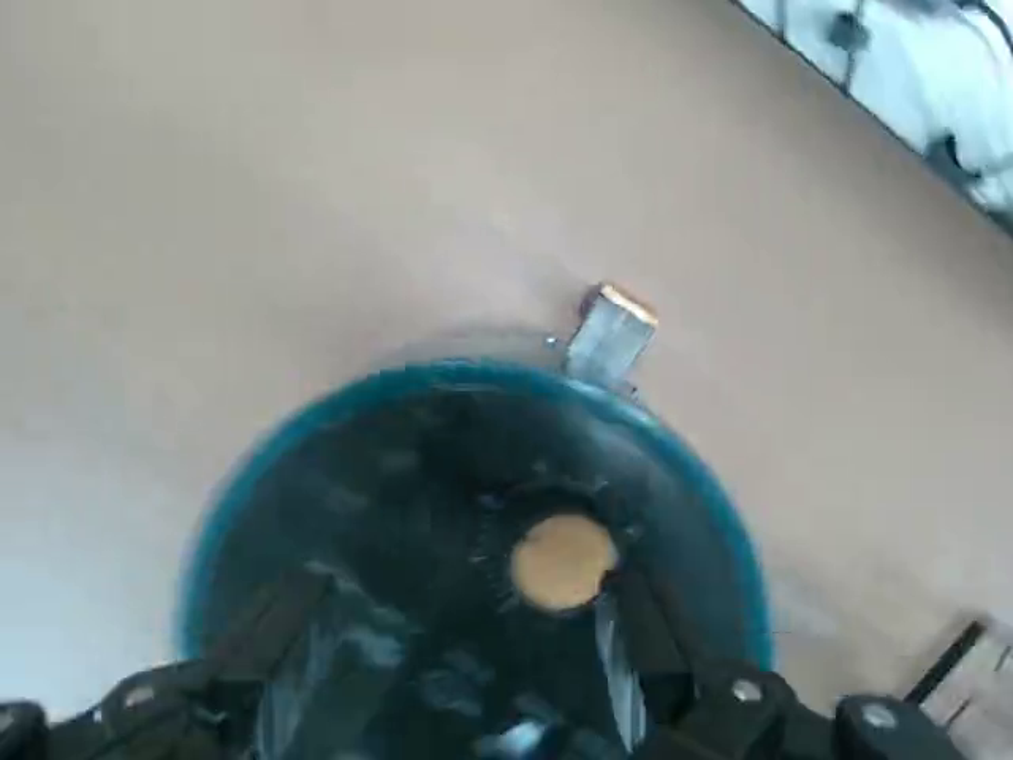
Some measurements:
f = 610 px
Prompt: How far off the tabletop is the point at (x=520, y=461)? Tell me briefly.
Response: Its height is 0.262 m.

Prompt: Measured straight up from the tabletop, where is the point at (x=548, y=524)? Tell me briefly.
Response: Its height is 0.281 m.

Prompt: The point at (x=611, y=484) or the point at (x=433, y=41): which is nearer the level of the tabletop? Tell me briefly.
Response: The point at (x=433, y=41) is lower.

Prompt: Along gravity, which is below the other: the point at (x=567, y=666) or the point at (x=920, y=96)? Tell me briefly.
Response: The point at (x=920, y=96) is lower.

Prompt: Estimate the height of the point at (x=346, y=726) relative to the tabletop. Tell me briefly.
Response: Its height is 0.262 m.

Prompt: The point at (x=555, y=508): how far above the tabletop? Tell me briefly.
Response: Its height is 0.277 m.

